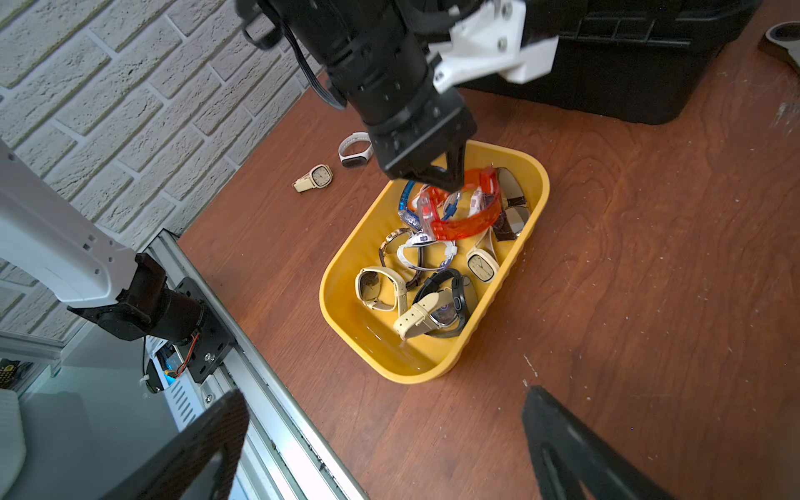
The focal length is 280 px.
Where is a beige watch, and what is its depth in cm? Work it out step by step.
Position in the image: (318, 178)
Opposite edges: (299, 192), (330, 169)
Size in the image = √((330 - 299)² + (192 - 169)²) = 39 px
Real size ≈ 6.6 cm
Depth = focal length · real size / size in the image = 280 · 6.6 / 39 = 47.4 cm
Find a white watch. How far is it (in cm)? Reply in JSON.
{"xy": [354, 160], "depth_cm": 47.8}
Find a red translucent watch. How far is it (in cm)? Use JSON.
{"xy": [451, 230], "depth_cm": 29.2}
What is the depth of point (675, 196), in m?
0.28
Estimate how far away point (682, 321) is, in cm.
23.1
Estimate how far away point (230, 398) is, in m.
0.08
